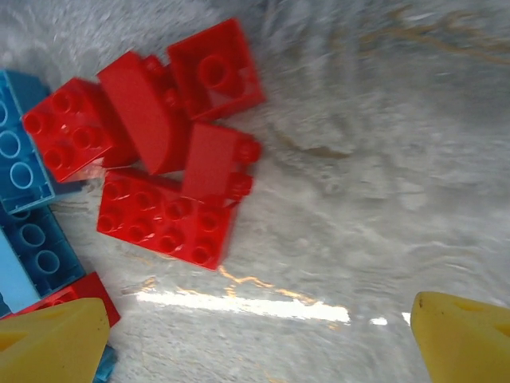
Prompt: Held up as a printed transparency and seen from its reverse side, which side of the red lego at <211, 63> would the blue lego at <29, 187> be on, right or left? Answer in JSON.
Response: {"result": "right"}

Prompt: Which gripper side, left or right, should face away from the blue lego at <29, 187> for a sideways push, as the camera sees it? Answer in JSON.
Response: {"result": "right"}

